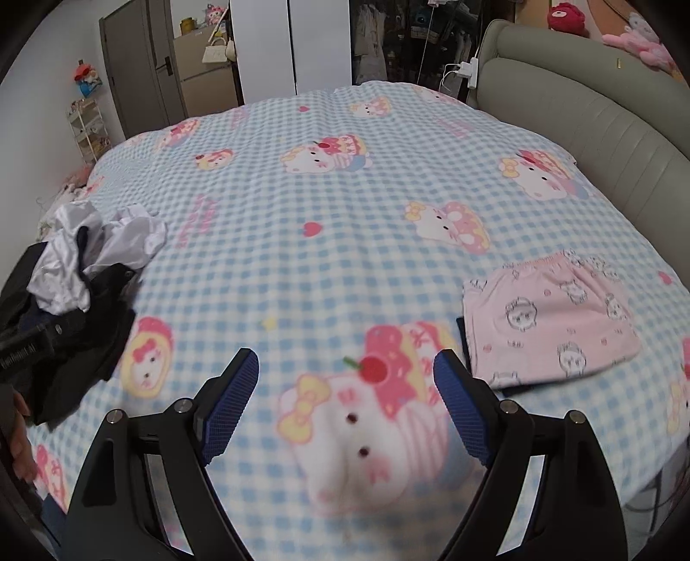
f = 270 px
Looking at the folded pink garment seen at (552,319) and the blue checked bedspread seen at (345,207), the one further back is the blue checked bedspread.
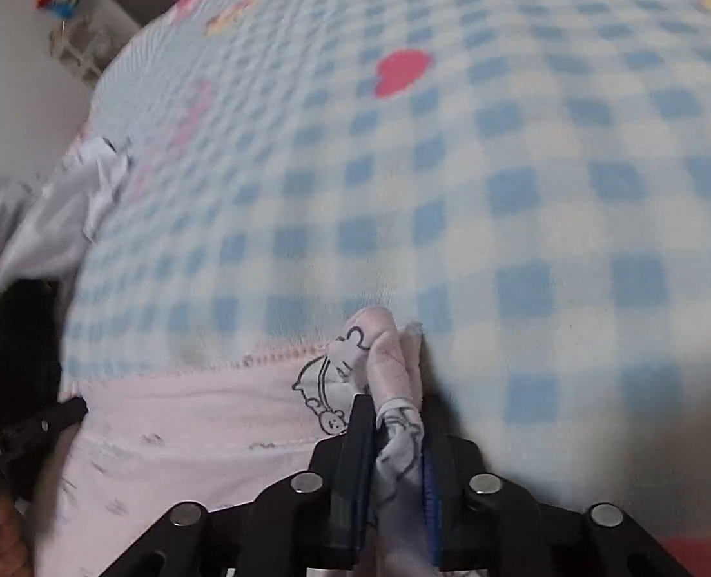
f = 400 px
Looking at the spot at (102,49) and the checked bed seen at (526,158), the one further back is the spot at (102,49).
